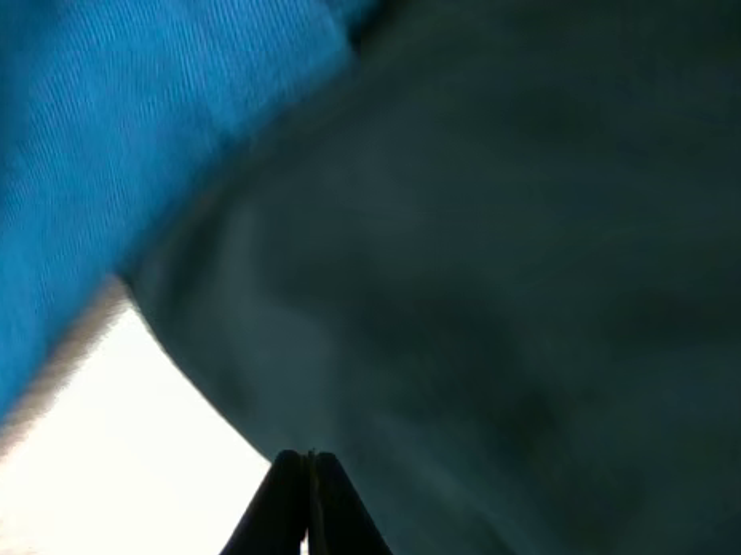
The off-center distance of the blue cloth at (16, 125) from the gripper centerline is 7 cm to the left.
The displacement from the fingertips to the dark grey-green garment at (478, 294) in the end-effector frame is 4 cm to the right, 2 cm up and 3 cm forward.
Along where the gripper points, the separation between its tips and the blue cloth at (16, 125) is 6 cm.
